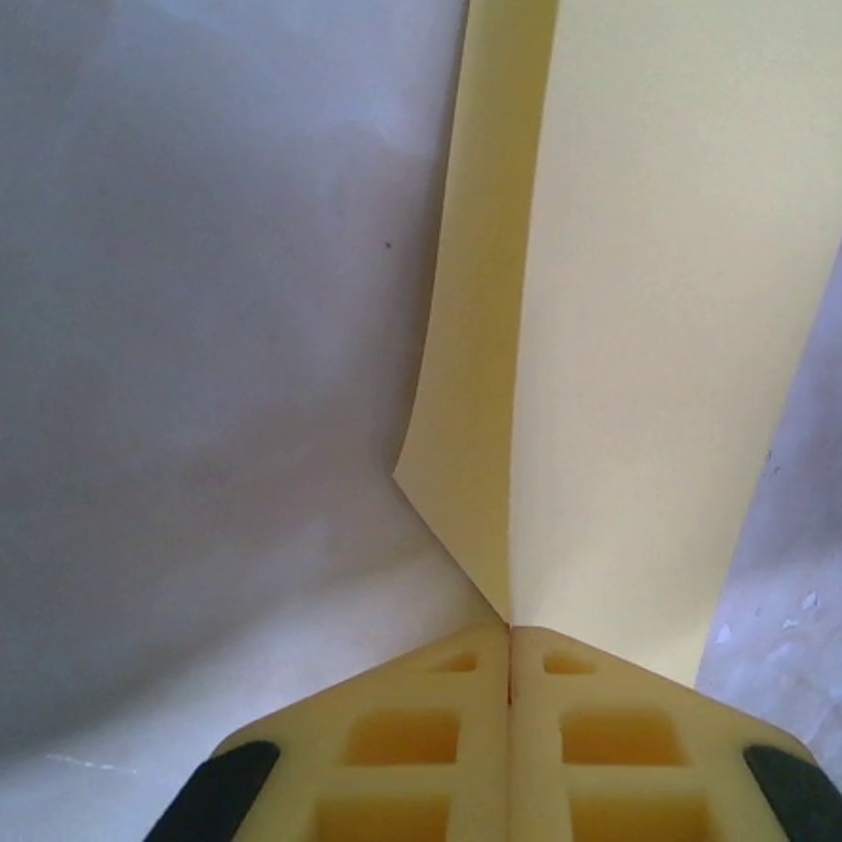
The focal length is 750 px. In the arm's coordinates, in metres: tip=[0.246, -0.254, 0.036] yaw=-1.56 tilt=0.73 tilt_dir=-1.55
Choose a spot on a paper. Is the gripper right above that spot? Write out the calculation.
Paper: pixel (669, 308)
Going straight down, the gripper lands at: (405, 576)
Error right in the image: about 0.052 m
Error up in the image: about 0.029 m
Image right, in the arm's axes = (cos(yaw), sin(yaw)) = (cos(-1.56), sin(-1.56)) = (0.011, -1.000)
Image up, in the arm's axes = (-sin(yaw), cos(yaw)) = (1.000, 0.011)
Move = error right * image right + error up * image up = 0.052 * (0.011, -1.000) + 0.029 * (1.000, 0.011) = (0.030, -0.052) m
New position = tip + move = (0.246, -0.254) + (0.030, -0.052) = (0.276, -0.306) m
Length of the move = sqrt(0.030^2 + (-0.052)^2) = 0.060 m
Lined up (within 0.02 m)? 0.060 >= 0.02, so no
